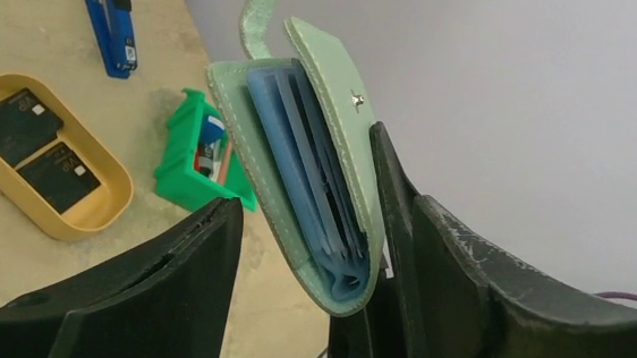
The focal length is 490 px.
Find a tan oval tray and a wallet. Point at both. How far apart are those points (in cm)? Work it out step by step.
Tan oval tray: at (94, 211), depth: about 55.2 cm
Wallet: at (295, 109), depth: about 12.8 cm
Gap across the image: about 29.6 cm
Depth gap = 55.2 - 12.8 = 42.4 cm
Total distance = sqrt(gap across the image^2 + depth gap^2) = sqrt(29.6^2 + 42.4^2) = 51.7 cm
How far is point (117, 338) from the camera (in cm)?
6.9
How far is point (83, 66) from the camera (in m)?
0.636
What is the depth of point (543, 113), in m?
0.652
